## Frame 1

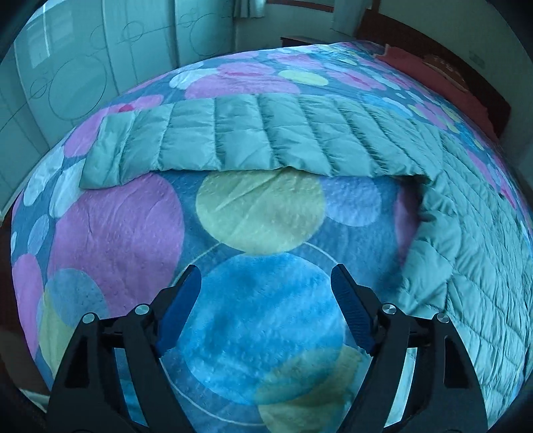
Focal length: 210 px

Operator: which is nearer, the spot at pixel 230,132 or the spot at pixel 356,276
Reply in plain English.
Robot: The spot at pixel 356,276 is closest.
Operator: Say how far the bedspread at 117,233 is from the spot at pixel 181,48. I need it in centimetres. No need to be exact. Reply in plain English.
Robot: Around 203 centimetres.
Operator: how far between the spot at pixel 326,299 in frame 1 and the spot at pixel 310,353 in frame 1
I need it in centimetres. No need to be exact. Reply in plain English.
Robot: The distance is about 4 centimetres.
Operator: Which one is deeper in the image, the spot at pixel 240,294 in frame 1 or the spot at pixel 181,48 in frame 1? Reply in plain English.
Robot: I think the spot at pixel 181,48 in frame 1.
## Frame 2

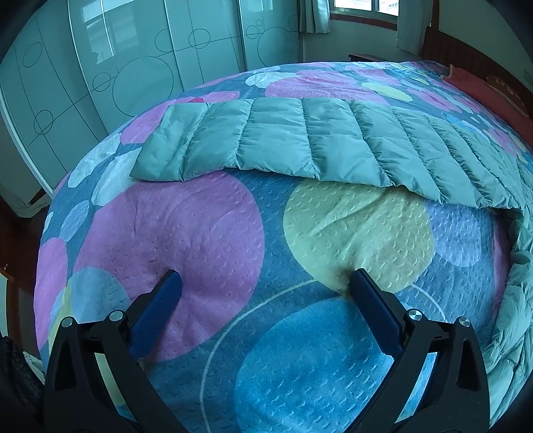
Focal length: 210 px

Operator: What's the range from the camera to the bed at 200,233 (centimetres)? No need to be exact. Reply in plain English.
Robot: 12 centimetres, roughly.
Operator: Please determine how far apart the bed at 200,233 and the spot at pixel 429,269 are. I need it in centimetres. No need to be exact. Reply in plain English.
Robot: 14 centimetres
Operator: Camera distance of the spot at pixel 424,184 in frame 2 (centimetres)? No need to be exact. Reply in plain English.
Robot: I'd say 11 centimetres.
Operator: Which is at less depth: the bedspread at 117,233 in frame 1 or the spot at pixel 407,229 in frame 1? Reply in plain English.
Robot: The bedspread at 117,233 in frame 1.
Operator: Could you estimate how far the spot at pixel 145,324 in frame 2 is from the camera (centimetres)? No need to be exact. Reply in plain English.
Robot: Around 7 centimetres.
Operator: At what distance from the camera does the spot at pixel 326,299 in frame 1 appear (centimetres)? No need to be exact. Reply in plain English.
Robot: Maybe 13 centimetres.
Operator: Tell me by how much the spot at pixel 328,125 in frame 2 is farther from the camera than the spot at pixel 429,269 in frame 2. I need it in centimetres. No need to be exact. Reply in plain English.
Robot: 7 centimetres.
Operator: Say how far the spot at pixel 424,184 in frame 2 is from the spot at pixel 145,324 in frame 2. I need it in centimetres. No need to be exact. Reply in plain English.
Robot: Roughly 18 centimetres.
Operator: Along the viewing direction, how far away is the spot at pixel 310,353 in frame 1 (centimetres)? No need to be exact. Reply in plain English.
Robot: Maybe 11 centimetres.
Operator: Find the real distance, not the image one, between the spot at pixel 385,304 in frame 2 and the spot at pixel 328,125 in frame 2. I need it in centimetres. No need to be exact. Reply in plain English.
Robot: It's about 15 centimetres.
